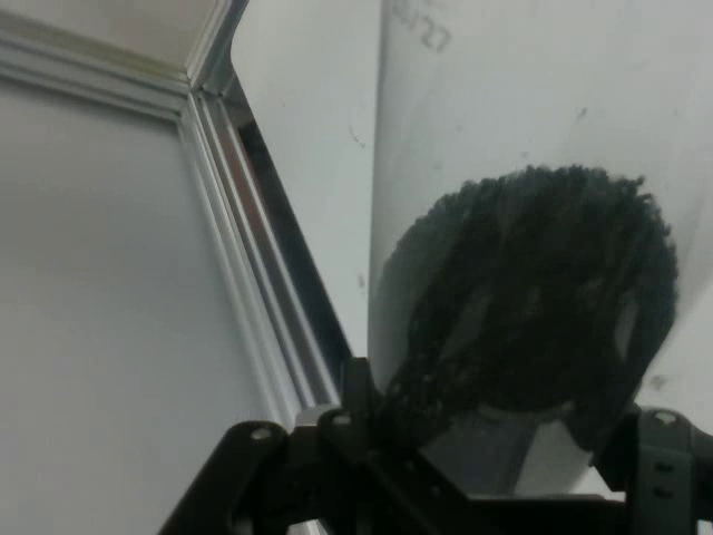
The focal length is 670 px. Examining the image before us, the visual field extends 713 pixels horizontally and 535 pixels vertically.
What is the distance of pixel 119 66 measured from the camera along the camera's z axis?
0.893 metres

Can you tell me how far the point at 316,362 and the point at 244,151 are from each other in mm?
358

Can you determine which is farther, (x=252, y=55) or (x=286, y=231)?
(x=286, y=231)

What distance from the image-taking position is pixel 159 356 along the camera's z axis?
672 millimetres

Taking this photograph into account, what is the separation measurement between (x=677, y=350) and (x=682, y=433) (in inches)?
8.13

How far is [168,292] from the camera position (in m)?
0.737

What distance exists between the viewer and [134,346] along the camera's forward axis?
0.663m

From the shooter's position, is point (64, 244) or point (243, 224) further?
point (243, 224)

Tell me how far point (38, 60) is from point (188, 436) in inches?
20.10

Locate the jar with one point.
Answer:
[524,223]

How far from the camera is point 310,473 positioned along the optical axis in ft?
0.415

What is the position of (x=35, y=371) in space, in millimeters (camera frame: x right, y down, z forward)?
(-278, 91, 587)

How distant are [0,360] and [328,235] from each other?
11.68 inches

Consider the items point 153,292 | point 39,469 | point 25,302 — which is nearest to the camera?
point 39,469

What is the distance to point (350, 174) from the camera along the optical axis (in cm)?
55.4

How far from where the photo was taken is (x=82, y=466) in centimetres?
55.3

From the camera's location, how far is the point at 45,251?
68.2 centimetres

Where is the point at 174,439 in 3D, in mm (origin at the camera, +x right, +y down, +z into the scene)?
(-166, 158, 616)
